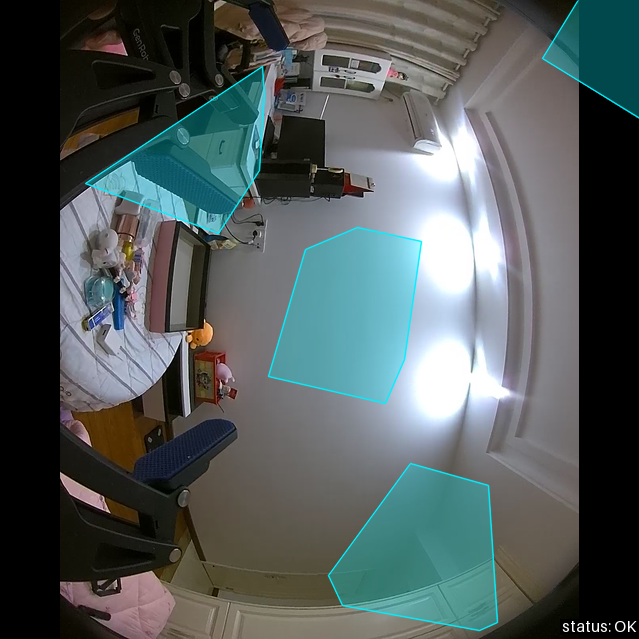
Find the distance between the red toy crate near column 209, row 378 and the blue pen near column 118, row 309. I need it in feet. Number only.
3.8

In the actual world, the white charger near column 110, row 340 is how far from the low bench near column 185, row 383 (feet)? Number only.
3.6

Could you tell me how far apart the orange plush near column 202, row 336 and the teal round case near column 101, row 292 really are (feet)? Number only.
3.6

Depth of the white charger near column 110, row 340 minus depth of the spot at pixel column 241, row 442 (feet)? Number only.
-4.3

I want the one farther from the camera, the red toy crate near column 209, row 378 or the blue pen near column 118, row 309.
red toy crate

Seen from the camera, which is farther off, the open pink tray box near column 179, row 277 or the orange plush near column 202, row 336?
orange plush

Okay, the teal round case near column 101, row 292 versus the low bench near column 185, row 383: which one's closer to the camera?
teal round case

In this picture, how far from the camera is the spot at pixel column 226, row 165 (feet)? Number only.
3.7

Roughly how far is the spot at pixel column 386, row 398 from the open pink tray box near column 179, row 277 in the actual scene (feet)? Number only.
5.3

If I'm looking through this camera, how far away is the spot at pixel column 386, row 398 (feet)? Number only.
5.6

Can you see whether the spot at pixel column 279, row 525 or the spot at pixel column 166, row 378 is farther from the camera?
spot at pixel column 279, row 525

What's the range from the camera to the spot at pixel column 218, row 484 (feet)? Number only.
5.4

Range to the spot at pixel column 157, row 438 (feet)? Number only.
4.7

